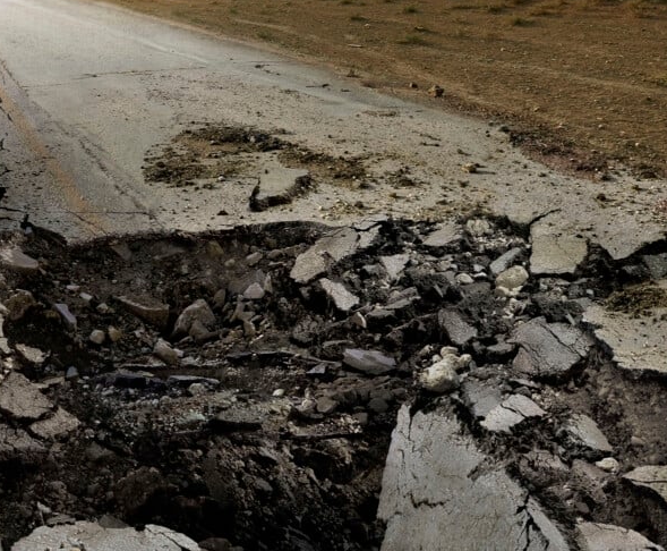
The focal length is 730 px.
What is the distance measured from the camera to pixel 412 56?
1139 centimetres

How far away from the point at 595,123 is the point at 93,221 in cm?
532

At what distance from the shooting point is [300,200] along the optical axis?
5527 mm

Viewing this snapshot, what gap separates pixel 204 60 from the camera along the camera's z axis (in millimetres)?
10761

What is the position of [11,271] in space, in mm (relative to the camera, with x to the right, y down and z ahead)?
(-2022, -24, 4474)

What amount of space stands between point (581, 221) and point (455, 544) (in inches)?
116

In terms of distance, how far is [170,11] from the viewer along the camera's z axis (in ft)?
55.0

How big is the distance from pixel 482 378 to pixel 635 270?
148cm

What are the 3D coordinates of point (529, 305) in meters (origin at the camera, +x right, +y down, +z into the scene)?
(1.10, 0.17, 4.18)

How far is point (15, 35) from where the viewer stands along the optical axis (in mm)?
12848

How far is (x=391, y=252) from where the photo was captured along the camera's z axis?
476 centimetres

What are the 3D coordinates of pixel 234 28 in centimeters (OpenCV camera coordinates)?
(-193, -482, 1402)

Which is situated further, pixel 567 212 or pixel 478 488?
pixel 567 212

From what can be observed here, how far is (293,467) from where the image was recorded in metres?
3.40

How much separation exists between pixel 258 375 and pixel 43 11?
16.4 meters

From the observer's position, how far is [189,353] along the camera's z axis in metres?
4.21

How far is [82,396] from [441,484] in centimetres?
185

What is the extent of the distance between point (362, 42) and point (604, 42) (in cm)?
390

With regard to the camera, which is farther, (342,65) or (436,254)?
(342,65)

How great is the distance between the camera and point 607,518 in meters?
2.91

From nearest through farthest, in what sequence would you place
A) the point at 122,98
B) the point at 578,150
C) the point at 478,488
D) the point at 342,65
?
the point at 478,488, the point at 578,150, the point at 122,98, the point at 342,65

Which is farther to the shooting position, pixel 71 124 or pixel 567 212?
pixel 71 124

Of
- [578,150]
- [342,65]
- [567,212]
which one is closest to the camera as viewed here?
[567,212]
